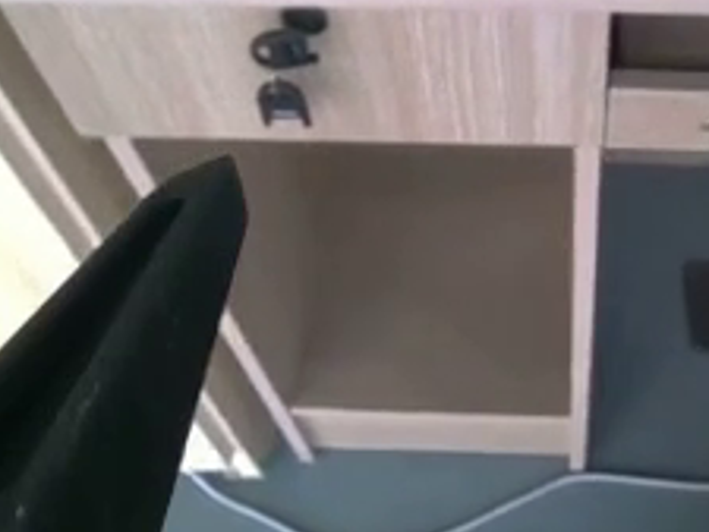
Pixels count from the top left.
**Between point 196,80 and point 404,527, which is nearer the lens? Return JSON.**
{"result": "point 196,80"}

**Camera-wise, point 430,426 or point 96,80, which is closer? Return JSON.**
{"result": "point 96,80"}

**the camera and point 471,162 more than 580 mm apart? Return JSON.**
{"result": true}

**Camera distance of point 628,253? I need it in mm. Return JSON.**
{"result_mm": 1132}

**Point 467,155 — depth? I need it in mm. Return JSON.**
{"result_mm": 1087}

**how far apart point 430,426 and point 404,527
I need it in mm. Return JSON.**
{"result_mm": 119}

**what is distance between point 467,155 and point 628,253
I need it in mm. Return JSON.**
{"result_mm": 216}

**Give the 3D distance separating point 471,162 and point 196,80. I need it in mm. Return JSON.**
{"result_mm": 577}

